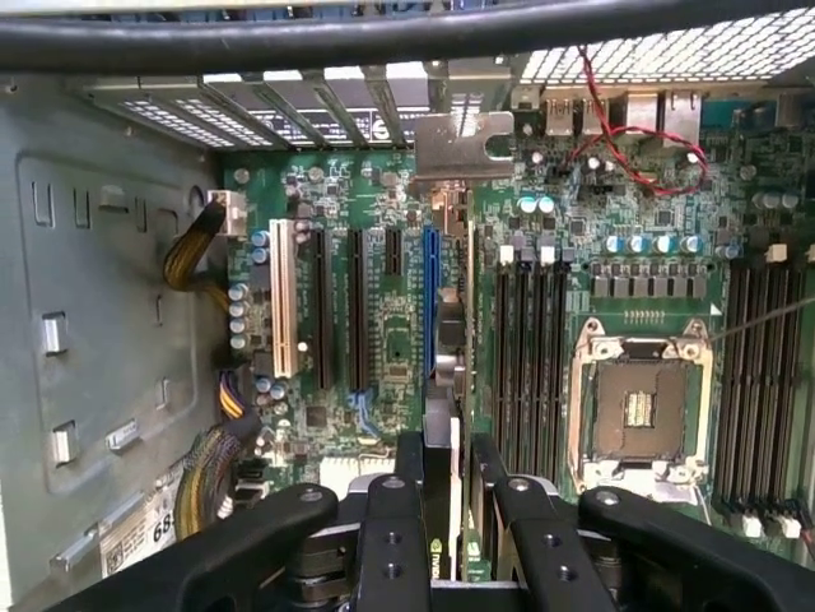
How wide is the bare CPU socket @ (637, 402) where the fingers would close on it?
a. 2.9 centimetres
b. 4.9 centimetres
b.
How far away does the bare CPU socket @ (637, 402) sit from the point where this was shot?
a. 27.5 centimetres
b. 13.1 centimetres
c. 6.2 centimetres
a.
